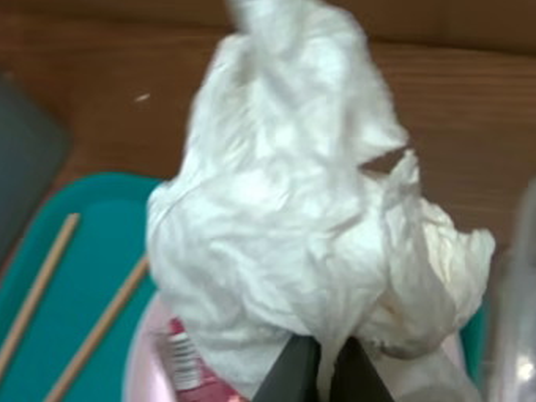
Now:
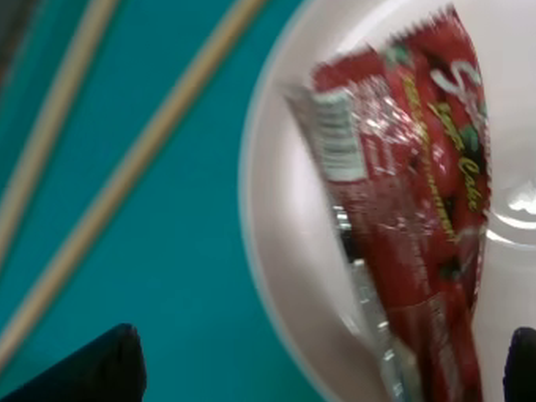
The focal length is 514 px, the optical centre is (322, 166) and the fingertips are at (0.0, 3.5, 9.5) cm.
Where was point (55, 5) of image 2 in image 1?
[6, 287]
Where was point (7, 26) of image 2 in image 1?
out of view
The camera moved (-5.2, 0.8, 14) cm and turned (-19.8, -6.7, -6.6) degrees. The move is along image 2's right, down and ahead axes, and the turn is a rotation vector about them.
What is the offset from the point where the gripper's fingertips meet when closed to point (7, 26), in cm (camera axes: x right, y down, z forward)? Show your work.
In image 1: out of view, so can't triangulate
Estimated depth ≈ 22.9 cm
Right of the camera ≈ -14.2 cm
Down from the camera ≈ -6.3 cm
Offset = (right, down, depth) - fingertips = (-14.2, -6.3, 22.9) - (0.0, 3.5, 9.5) = (-14.2, -9.8, 13.4) cm
Would closing now pinch that exact spot? no
